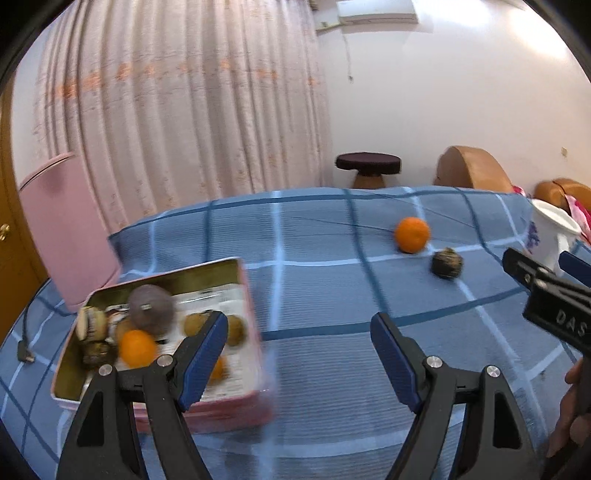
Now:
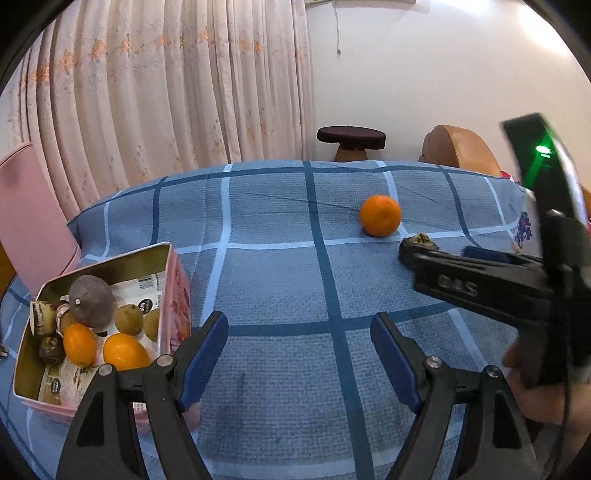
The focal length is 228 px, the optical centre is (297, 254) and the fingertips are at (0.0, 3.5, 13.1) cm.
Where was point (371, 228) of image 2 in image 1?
[405, 246]
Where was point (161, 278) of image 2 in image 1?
[225, 290]
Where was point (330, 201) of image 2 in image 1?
[369, 224]
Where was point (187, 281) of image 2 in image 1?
[250, 293]
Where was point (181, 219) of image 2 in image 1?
[234, 239]
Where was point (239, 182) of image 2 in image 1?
[288, 207]
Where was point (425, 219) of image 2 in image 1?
[449, 237]
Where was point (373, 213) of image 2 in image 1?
[407, 233]
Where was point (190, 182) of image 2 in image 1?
[241, 206]
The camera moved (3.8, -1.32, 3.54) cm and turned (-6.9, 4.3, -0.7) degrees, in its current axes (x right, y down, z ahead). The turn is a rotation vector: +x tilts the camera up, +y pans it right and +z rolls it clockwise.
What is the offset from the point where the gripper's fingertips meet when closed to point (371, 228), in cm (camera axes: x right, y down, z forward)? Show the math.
Match in image 1: (405, 246)
Lens distortion: too large to triangulate
Depth by eye ≈ 24.3 cm
Right of the camera ≈ 8.2 cm
Down from the camera ≈ -2.9 cm
Offset = (right, down, depth) − fingertips = (8.2, -2.9, 24.3) − (0.0, 3.5, 13.1) = (8.2, -6.4, 11.2) cm
If I closed now, would that point be between the fingertips? no
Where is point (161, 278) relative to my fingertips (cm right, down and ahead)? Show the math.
Match in image 1: (225, 290)
Lens distortion: too large to triangulate
Depth by eye ≈ 20.0 cm
Right of the camera ≈ -13.8 cm
Down from the camera ≈ 2.4 cm
Offset = (right, down, depth) − fingertips = (-13.8, 2.4, 20.0) − (0.0, 3.5, 13.1) = (-13.8, -1.1, 6.9) cm
If I closed now, would that point be between the fingertips? no
